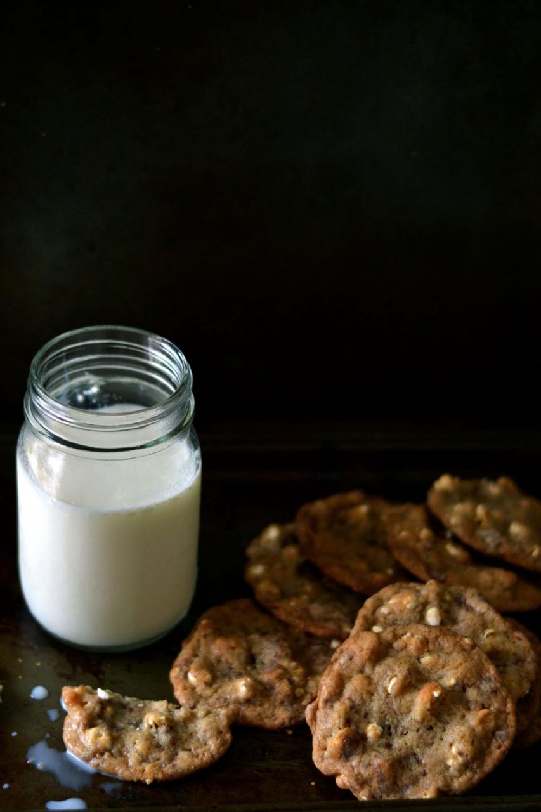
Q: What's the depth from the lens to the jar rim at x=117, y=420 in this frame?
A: 658 millimetres
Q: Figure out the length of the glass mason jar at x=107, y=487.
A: 132 millimetres
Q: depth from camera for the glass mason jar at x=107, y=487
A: 679 millimetres
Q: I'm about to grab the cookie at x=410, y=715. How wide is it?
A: 79 millimetres
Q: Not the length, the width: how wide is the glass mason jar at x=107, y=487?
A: 75 millimetres
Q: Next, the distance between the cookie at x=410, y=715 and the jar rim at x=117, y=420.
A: 161 millimetres
